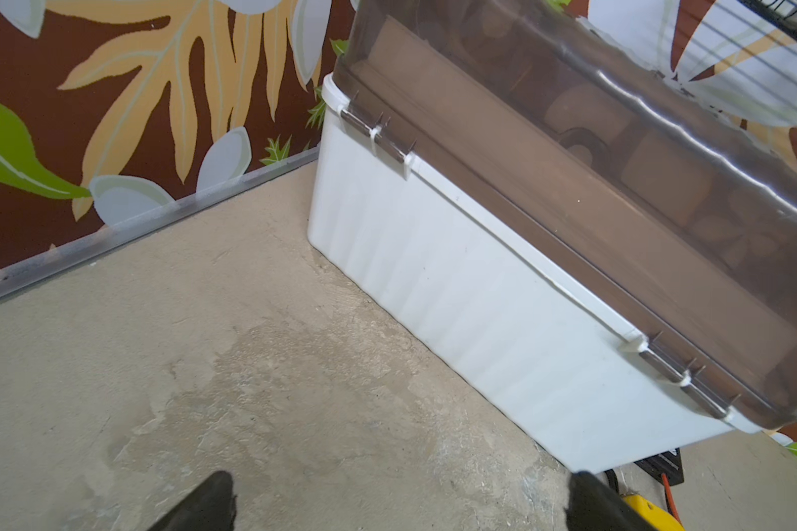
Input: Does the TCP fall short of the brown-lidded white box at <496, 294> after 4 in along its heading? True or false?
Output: true
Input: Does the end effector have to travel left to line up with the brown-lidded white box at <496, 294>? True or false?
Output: false
